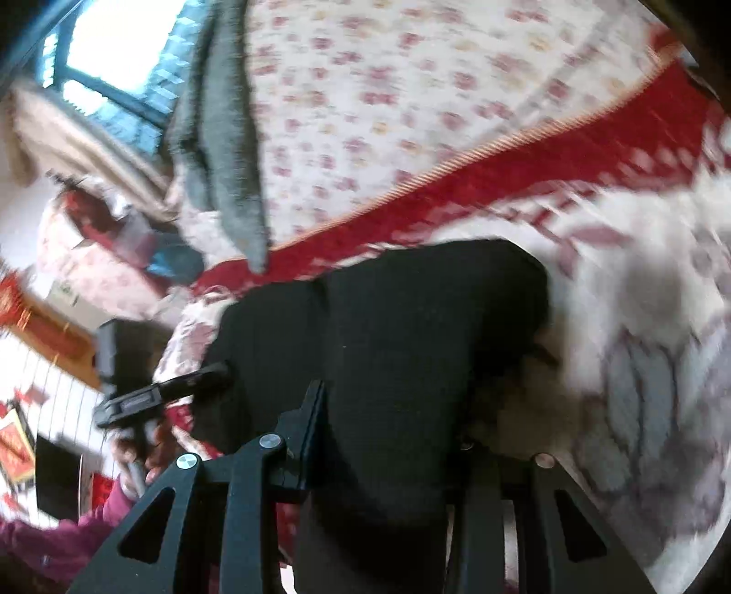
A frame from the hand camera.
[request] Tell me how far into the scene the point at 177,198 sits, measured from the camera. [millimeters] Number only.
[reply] 831
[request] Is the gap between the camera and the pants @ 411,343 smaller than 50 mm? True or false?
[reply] false
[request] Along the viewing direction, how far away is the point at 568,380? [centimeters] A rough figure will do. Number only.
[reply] 12
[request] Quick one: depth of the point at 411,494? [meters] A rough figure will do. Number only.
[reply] 0.07
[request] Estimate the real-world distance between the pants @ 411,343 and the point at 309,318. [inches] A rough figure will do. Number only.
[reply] 5
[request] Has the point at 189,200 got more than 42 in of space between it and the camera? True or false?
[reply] false
